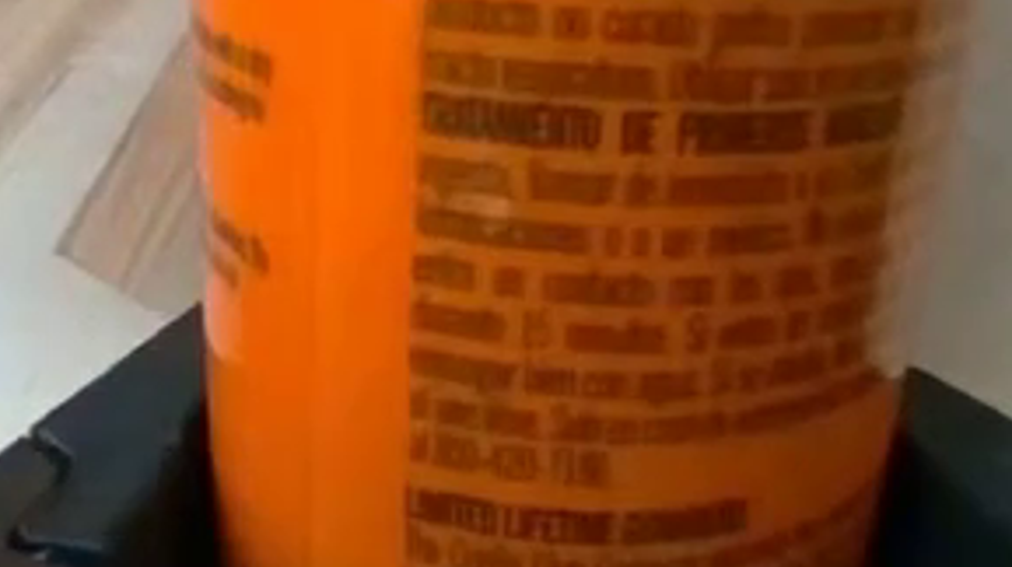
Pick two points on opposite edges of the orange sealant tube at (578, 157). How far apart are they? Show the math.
Physical size ~ 4.1 cm
Endpoints: (208, 157), (915, 157)
Apparent size = 915 - 208 = 707 px
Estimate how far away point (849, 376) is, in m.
0.07
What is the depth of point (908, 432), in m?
0.08
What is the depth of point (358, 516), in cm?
6.5
